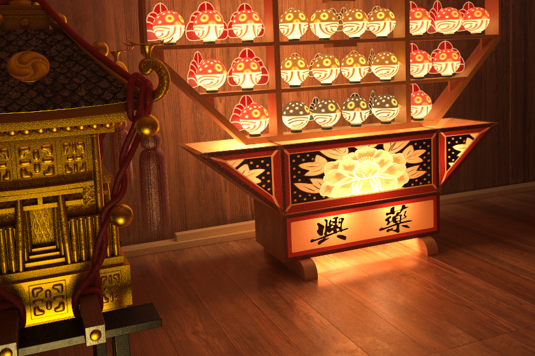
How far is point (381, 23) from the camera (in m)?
2.79
